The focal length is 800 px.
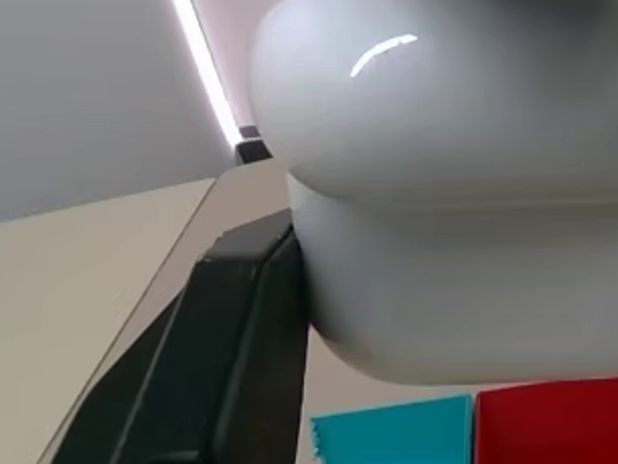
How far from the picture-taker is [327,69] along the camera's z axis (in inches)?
2.75

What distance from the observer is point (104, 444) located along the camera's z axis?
2.59 inches

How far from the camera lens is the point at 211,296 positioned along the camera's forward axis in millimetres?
78

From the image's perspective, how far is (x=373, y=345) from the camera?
0.093 meters

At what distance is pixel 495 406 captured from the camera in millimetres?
325

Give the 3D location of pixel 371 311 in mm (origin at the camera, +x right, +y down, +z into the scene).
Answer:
(7, 9, 90)

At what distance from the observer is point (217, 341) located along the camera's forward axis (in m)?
0.072

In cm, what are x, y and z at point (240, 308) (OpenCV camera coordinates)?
(-0.6, 0.7, 7.5)

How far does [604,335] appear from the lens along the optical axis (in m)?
0.086

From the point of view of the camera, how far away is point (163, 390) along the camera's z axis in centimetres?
6.8

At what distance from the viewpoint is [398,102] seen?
6.8cm

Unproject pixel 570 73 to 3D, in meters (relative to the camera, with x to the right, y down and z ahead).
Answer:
(0.022, -0.014, 0.066)

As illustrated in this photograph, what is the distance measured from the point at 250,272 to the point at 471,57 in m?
0.031

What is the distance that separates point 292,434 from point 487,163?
0.037 metres

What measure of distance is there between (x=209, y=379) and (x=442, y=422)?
283 mm
